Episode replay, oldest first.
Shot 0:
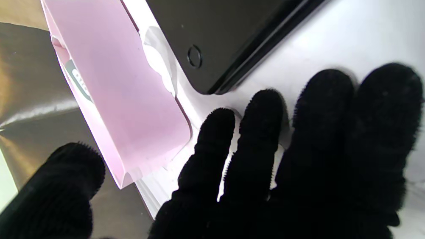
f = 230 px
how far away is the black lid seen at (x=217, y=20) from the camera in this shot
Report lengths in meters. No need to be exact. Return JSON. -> {"estimate_m": 0.12}
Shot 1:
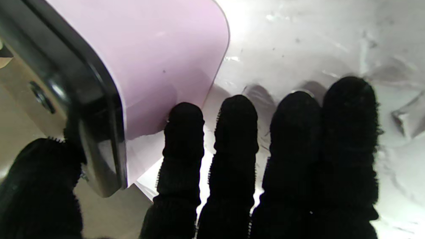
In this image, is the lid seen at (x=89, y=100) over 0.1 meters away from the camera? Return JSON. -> {"estimate": false}
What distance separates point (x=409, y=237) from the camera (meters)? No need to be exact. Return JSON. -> {"estimate_m": 0.10}
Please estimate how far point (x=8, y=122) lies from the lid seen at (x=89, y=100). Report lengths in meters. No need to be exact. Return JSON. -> {"estimate_m": 0.50}
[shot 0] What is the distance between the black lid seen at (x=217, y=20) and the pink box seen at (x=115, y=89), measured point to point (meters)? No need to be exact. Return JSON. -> {"estimate_m": 0.10}
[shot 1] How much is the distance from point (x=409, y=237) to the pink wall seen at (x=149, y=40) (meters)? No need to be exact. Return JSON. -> {"estimate_m": 0.14}
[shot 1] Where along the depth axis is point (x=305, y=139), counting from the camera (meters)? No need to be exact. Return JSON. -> {"estimate_m": 0.07}
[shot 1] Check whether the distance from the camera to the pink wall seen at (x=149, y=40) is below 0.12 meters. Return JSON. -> {"estimate": true}
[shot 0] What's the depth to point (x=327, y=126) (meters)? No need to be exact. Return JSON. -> {"estimate_m": 0.10}
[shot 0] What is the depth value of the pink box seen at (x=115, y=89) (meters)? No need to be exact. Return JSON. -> {"estimate_m": 0.18}
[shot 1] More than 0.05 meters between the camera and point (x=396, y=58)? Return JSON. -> {"estimate": true}
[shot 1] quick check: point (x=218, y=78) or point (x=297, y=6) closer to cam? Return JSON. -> {"estimate": "point (x=297, y=6)"}
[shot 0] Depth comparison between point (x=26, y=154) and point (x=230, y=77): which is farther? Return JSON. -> {"estimate": "point (x=26, y=154)"}
